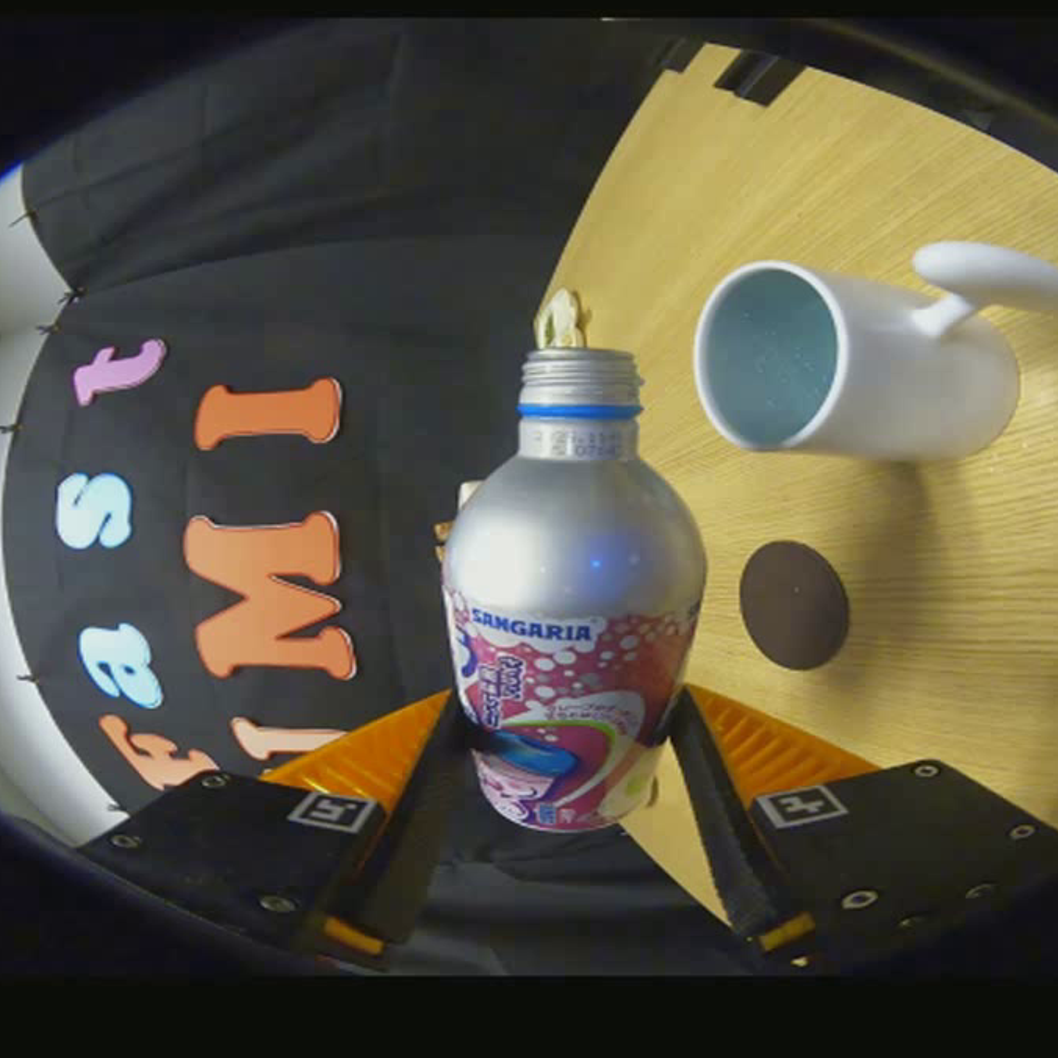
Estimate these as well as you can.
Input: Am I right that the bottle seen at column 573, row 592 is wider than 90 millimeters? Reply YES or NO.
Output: NO
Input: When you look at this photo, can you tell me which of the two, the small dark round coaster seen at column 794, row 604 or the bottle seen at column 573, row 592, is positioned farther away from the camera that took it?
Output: small dark round coaster
